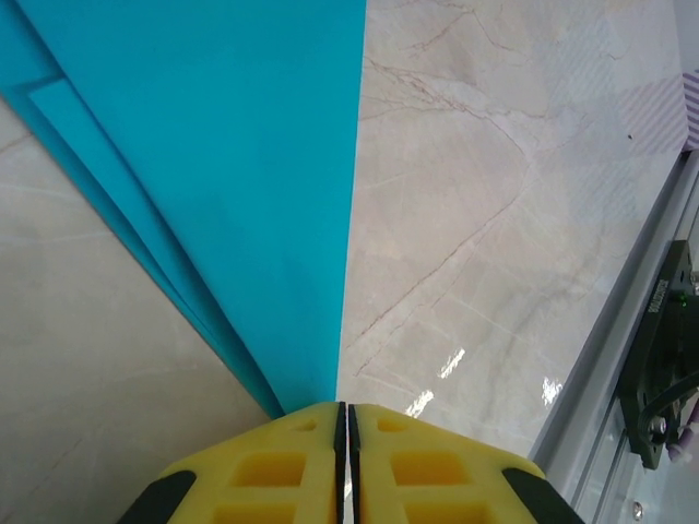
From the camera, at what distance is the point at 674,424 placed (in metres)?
0.287

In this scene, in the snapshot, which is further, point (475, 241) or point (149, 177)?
point (475, 241)

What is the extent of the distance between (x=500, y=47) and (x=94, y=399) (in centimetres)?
17.3

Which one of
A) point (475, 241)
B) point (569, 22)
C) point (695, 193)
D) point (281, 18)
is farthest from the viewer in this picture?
point (695, 193)

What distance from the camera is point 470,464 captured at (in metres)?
0.064

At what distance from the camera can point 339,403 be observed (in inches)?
3.44

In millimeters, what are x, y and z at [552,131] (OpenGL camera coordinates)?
(95, 60, -194)

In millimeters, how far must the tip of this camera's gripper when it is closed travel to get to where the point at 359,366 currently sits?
18

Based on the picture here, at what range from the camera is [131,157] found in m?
0.071

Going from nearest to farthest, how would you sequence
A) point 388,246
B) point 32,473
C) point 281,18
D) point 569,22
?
point 32,473, point 281,18, point 388,246, point 569,22

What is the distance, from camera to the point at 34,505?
6.2cm

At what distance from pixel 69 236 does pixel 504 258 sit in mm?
139

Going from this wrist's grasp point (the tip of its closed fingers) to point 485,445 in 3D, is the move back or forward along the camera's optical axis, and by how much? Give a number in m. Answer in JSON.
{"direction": "back", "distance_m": 0.023}

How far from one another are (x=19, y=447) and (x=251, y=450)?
0.033 metres

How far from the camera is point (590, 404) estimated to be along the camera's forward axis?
224 millimetres

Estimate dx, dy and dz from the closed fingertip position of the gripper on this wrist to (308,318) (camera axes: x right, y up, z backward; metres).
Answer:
(-0.008, 0.023, -0.003)

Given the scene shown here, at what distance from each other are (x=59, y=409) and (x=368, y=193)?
0.259ft

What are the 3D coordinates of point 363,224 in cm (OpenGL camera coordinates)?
(0.5, 1.0, -10.9)

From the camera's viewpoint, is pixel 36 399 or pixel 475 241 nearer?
pixel 36 399

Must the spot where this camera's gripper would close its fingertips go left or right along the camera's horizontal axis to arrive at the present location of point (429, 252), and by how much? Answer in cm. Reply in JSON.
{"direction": "right", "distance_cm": 2.5}

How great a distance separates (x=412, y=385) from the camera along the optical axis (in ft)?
0.398

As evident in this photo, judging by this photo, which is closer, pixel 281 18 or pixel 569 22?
pixel 281 18

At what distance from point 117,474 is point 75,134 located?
5.5 centimetres

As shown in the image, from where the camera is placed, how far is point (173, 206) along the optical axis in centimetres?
7.6

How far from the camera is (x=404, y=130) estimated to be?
0.399 feet

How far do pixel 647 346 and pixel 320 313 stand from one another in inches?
10.30

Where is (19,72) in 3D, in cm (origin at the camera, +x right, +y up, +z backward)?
(-4.7, 2.8, -6.2)
